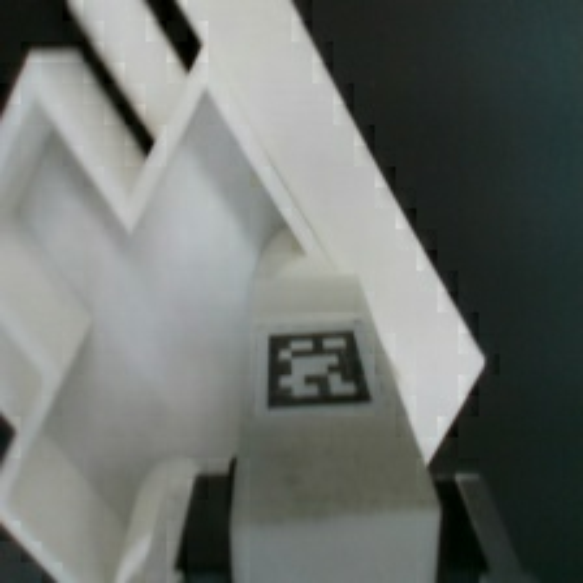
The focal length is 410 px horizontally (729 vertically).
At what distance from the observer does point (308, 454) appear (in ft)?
0.221

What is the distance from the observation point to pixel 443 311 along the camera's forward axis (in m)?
0.126

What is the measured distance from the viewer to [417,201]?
0.149 m

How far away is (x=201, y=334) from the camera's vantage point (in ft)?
0.484

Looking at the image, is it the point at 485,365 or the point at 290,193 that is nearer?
the point at 290,193

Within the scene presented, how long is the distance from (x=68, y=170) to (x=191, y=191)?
3.9 cm

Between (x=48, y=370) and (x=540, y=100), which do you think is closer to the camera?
(x=48, y=370)

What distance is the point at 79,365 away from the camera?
0.477 feet

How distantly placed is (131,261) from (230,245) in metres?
0.033

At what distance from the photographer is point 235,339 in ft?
0.488

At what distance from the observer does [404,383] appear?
0.129 m

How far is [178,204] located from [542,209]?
0.133 metres

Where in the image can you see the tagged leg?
(318, 391)

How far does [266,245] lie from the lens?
0.462 feet

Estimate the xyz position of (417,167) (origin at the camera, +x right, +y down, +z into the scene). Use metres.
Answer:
(0.044, -0.024, 0.147)

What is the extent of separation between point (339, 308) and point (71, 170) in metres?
0.094

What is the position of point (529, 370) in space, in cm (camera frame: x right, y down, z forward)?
(9.4, 1.9, 16.6)

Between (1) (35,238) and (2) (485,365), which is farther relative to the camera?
(2) (485,365)
